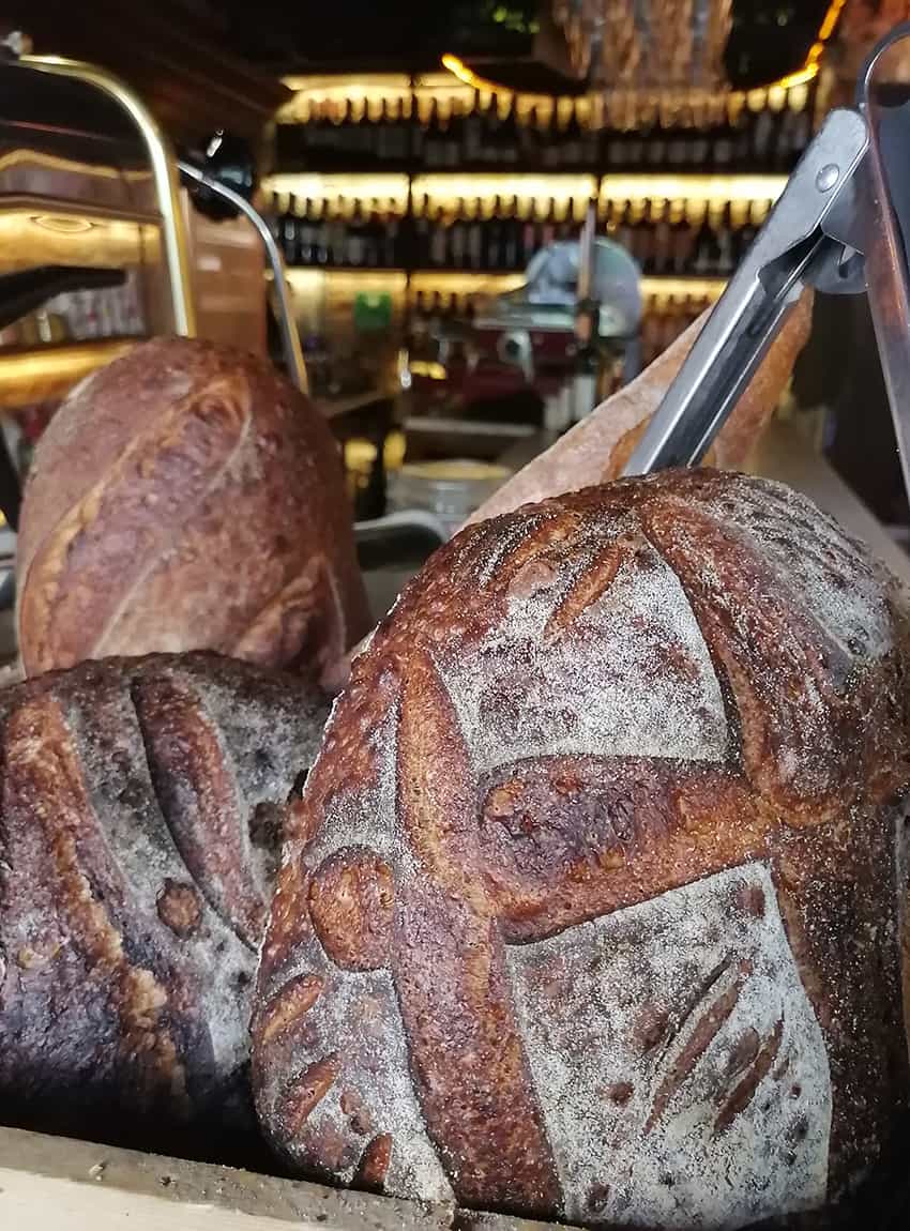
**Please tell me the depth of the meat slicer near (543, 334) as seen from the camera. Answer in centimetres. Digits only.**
387.3

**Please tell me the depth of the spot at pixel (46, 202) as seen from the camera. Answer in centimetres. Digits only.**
236.1

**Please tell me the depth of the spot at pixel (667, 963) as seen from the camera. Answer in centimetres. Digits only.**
185.9

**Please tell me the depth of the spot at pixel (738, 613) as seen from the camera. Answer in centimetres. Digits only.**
187.6

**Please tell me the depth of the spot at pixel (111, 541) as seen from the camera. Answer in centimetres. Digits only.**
207.0

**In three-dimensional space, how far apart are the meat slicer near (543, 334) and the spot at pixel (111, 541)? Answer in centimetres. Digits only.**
199.9

